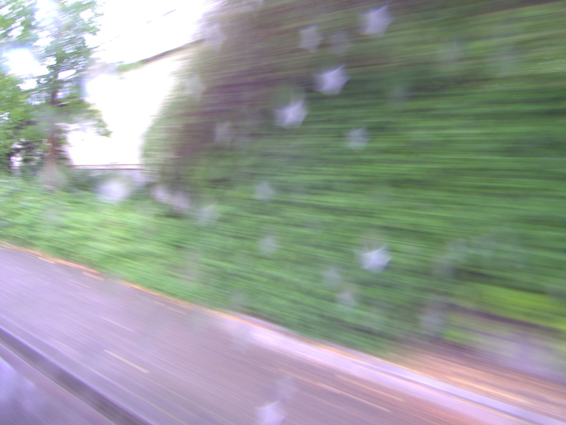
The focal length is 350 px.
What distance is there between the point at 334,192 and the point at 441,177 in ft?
3.41

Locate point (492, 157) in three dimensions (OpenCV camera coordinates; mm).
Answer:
(1744, -436, 2917)

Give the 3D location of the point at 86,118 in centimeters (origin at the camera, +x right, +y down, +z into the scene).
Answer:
(-562, -258, 1007)

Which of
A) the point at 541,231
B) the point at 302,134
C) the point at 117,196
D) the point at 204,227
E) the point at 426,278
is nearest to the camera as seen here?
the point at 541,231

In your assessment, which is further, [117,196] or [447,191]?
[117,196]

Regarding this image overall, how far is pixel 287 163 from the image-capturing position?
3.96 meters

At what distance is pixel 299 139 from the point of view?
12.8 ft

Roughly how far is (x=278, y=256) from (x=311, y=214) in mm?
681

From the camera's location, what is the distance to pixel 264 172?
4.20 metres

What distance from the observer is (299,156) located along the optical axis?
3897mm

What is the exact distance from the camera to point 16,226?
7.88 meters

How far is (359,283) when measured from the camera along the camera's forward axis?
355 cm

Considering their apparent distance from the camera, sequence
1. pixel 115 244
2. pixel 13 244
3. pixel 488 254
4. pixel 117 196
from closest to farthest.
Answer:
pixel 488 254, pixel 115 244, pixel 13 244, pixel 117 196

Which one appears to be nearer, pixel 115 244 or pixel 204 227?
pixel 204 227

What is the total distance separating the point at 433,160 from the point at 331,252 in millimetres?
1303

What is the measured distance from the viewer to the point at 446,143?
10.2 ft

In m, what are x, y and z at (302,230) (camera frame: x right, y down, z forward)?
(0.23, 0.20, 3.90)

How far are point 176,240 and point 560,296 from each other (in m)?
5.58

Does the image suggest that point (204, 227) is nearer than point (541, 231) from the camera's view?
No

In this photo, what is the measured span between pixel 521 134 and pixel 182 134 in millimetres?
4018

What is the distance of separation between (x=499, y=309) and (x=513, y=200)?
1.00m

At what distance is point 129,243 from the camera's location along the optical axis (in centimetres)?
684

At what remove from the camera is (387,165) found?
3363 millimetres
